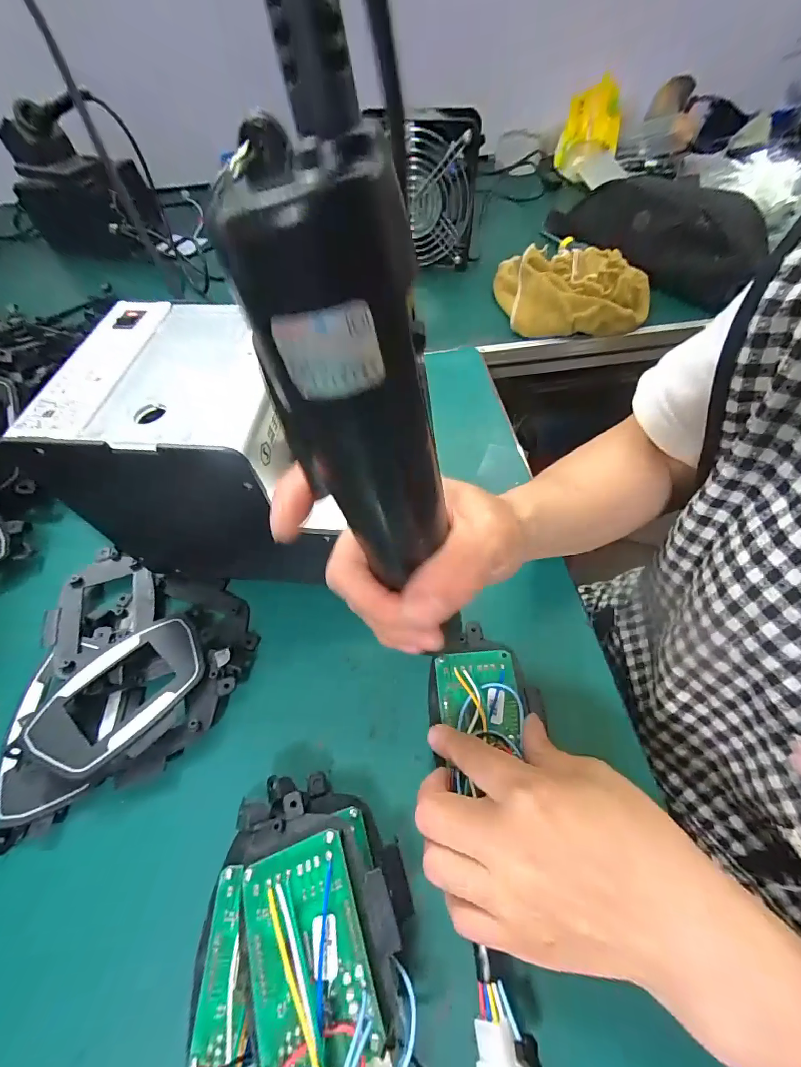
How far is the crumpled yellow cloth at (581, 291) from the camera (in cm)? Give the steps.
Edges: (493, 291), (650, 291)
Physical size ≈ 18.5 cm
Size in the image = 650 - 493 = 157 px
Focal length ≈ 400 px
Depth = focal length * physical size / size in the image = 400 * 18.5 / 157 = 47.1 cm
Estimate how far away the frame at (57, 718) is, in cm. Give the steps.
Edges: (33, 758), (190, 627)
Physical size ≈ 12.6 cm
Size in the image = sqrt((190 - 33)^2 + (758 - 627)^2) = 204 px
Depth = focal length * physical size / size in the image = 400 * 12.6 / 204 = 24.7 cm
